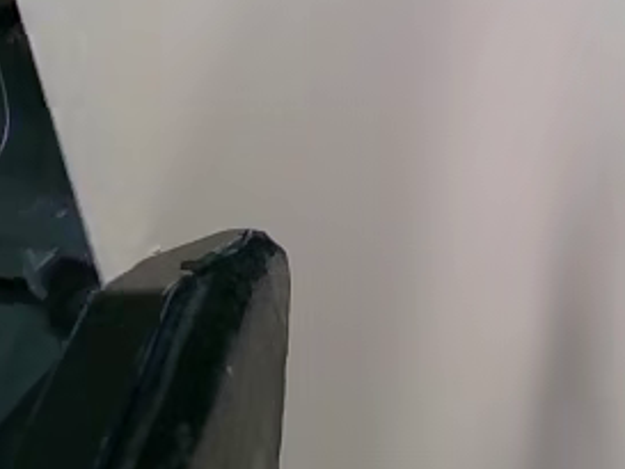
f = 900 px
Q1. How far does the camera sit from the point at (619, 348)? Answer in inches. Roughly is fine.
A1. 6 inches

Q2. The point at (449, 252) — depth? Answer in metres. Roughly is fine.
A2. 0.17 metres

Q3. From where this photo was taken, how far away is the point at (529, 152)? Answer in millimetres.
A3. 174 millimetres

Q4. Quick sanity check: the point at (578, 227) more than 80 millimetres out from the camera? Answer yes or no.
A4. yes

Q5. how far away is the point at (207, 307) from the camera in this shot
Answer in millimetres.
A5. 74 millimetres

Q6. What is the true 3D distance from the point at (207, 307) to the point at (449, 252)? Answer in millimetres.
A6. 103 millimetres

